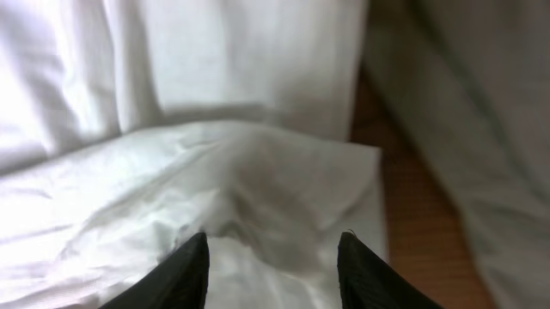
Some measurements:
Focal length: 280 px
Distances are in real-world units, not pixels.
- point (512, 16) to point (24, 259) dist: 271 mm
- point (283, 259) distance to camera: 137 mm
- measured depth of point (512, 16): 130 mm
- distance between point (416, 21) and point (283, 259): 134 mm
